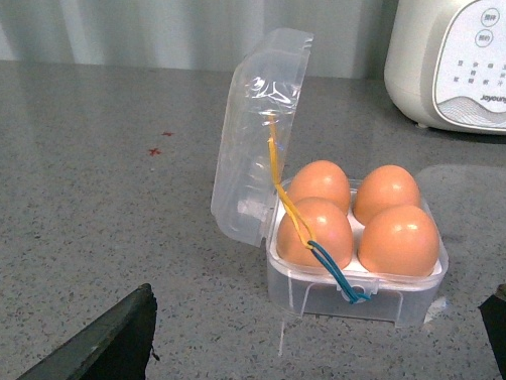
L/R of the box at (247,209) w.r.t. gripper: Left.
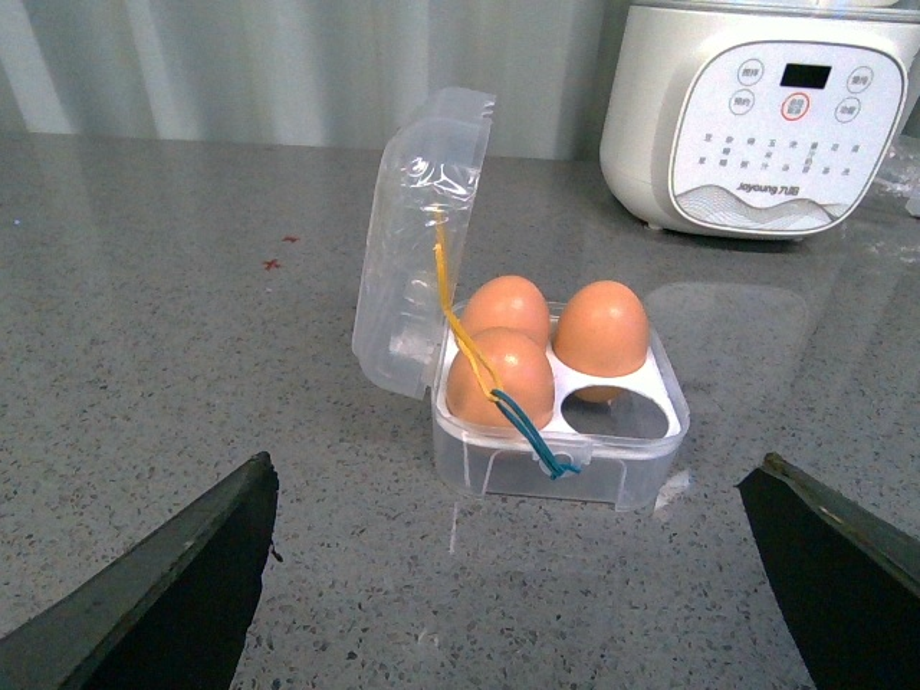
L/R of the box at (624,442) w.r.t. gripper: Right.
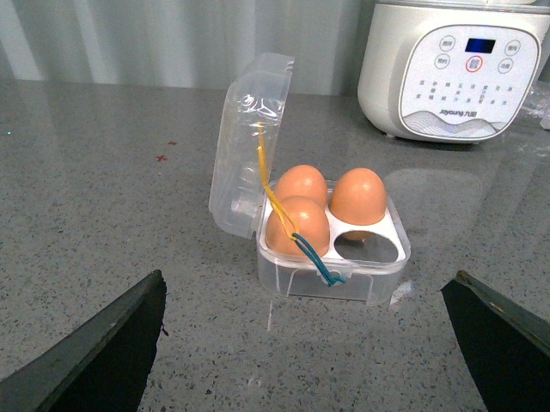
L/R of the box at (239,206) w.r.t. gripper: Left.
